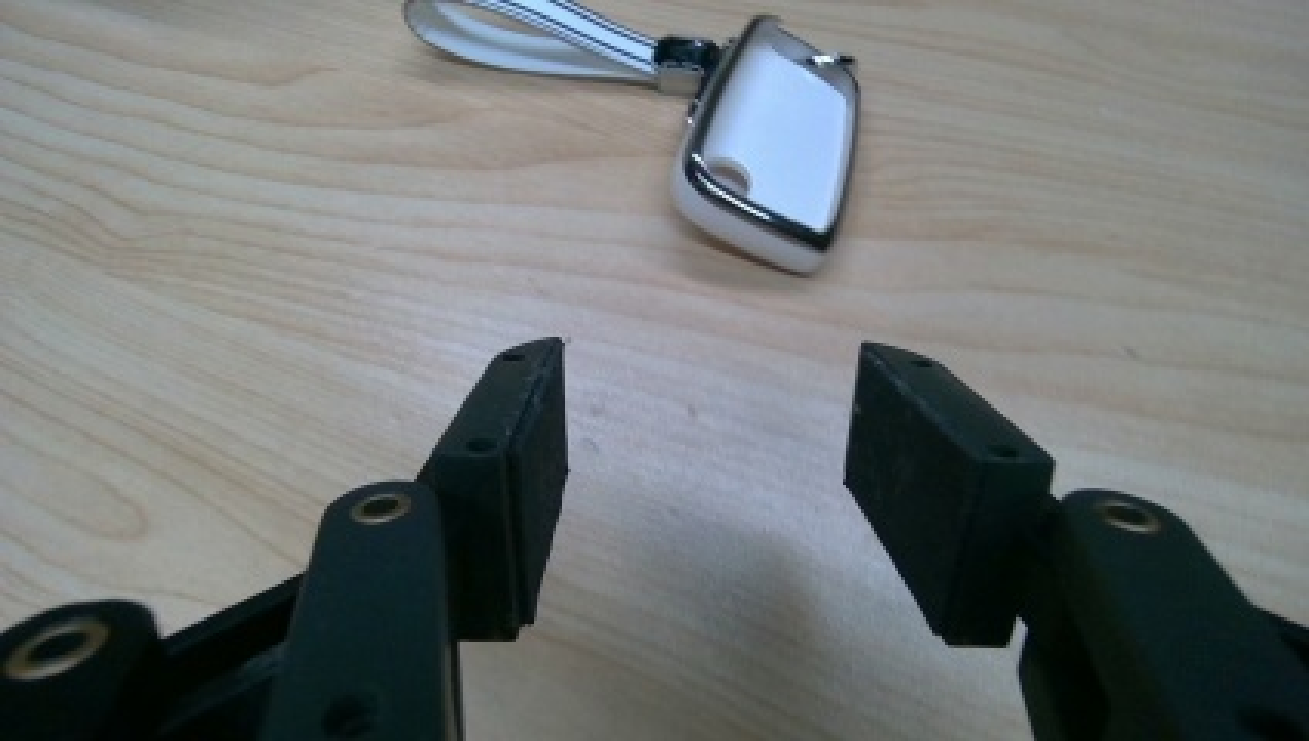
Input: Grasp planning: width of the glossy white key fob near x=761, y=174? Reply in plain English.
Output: In reality, the glossy white key fob near x=761, y=174 is 4.0 cm wide.
